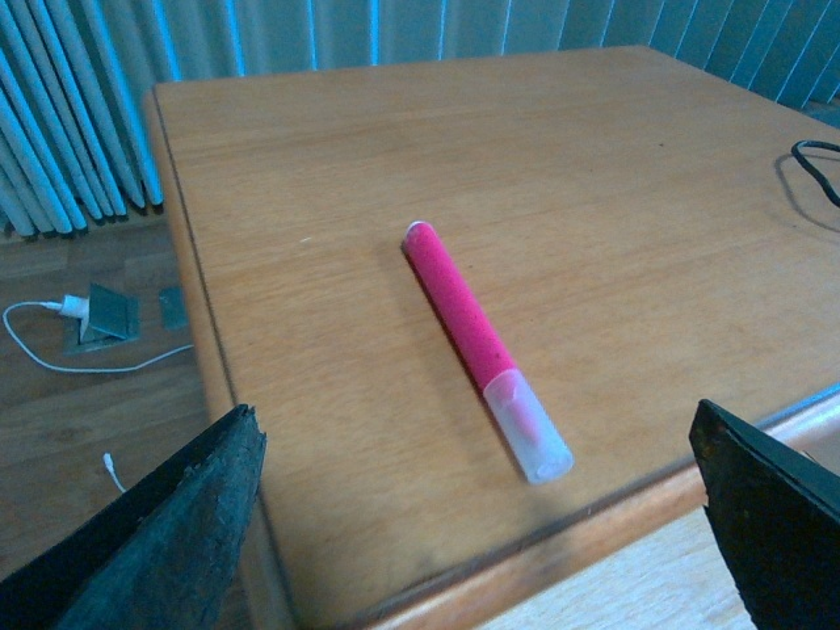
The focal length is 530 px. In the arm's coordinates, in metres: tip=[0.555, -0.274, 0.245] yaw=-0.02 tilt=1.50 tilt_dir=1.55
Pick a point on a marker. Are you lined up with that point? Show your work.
Marker: pixel (466, 324)
Spot straight below the gripper: (442, 600)
Error right in the picture ≈ 0.010 m
Error up in the picture ≈ 0.091 m
Picture right, in the arm's axes = (cos(yaw), sin(yaw)) = (cos(-0.02), sin(-0.02)) = (1.000, -0.020)
Picture up, in the arm's axes = (-sin(yaw), cos(yaw)) = (0.020, 1.000)
Move = error right × picture right + error up × picture up = 0.010 × (1.000, -0.020) + 0.091 × (0.020, 1.000) = (0.012, 0.091) m
Goal = tip + move = (0.555, -0.274) + (0.012, 0.091) = (0.567, -0.183) m
Distance to move = √(0.012² + 0.091²) = 0.092 m
Lined up (within 0.02 m)? 0.092 ≥ 0.02, so no
